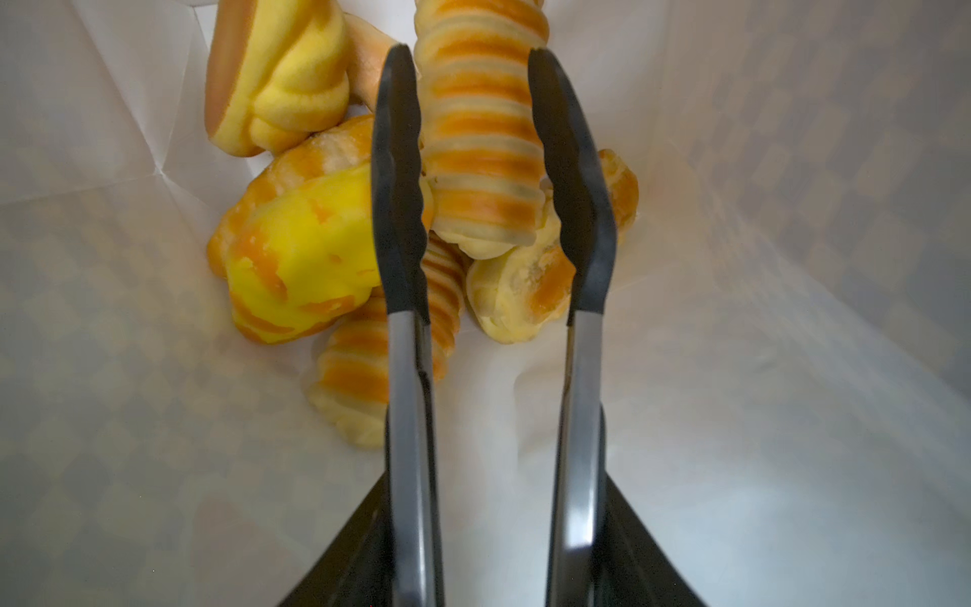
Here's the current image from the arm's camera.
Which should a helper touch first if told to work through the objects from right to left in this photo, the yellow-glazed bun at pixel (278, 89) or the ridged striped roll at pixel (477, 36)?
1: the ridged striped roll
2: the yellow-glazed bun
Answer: 1
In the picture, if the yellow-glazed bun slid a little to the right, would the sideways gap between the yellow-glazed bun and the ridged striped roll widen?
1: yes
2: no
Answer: 2
